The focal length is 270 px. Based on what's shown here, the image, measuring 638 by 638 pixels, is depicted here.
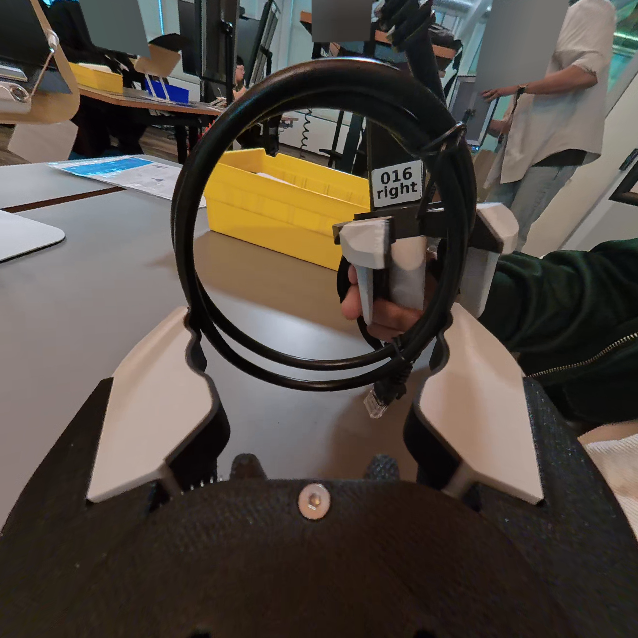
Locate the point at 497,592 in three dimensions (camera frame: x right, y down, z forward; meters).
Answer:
(0.027, 0.041, 0.040)

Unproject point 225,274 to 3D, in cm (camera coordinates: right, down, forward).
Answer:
(-11.7, -5.5, 33.7)

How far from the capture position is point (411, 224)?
0.18m

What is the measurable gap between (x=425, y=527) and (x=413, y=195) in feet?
0.74

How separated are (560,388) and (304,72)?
38.5 cm

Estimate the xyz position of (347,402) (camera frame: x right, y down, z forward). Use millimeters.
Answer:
(24, 70, 225)

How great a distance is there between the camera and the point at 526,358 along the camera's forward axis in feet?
1.10

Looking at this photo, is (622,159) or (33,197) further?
(622,159)

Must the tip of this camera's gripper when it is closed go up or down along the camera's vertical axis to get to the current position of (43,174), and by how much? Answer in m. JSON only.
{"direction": "up", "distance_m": 0.237}

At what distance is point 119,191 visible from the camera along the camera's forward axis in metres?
0.47

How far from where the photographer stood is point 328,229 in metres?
0.37

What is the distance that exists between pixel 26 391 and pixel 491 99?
2.42 m

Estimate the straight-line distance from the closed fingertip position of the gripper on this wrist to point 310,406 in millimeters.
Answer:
106

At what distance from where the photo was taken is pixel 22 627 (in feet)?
0.13

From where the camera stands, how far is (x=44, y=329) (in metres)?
0.22

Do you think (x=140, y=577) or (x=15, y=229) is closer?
(x=140, y=577)

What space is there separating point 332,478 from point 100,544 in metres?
0.15

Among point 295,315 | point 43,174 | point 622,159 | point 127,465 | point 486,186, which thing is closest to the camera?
point 127,465

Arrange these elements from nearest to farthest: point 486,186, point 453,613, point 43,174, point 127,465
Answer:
point 453,613, point 127,465, point 43,174, point 486,186

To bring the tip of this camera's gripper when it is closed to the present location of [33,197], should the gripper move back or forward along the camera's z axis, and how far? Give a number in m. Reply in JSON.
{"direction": "forward", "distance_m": 0.242}

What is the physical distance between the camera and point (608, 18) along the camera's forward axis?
49.68 inches

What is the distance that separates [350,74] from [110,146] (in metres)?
3.11

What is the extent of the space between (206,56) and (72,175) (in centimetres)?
80.0

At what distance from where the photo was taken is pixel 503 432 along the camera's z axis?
66 millimetres

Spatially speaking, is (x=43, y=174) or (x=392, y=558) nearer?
(x=392, y=558)

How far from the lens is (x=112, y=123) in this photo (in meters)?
2.05

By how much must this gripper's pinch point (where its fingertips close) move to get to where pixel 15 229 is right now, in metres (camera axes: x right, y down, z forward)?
(-0.349, -0.094, 0.164)
